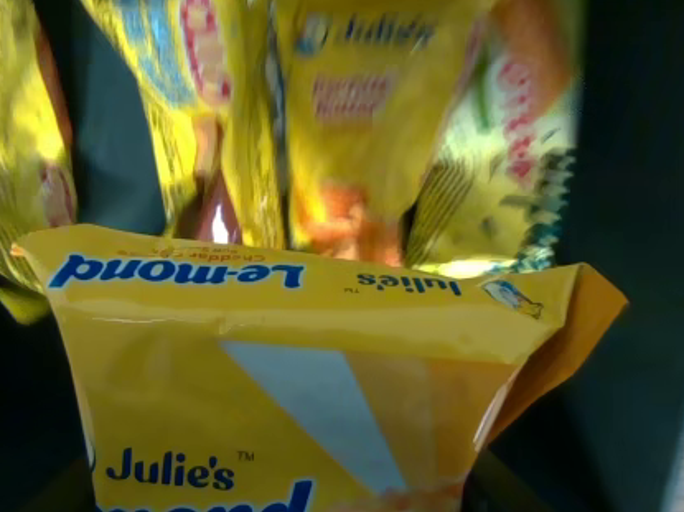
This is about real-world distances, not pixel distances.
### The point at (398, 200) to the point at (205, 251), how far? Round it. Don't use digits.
Eight centimetres.

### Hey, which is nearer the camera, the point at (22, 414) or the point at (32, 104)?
The point at (32, 104).

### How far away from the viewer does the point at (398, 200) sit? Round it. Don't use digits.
Fourteen centimetres.

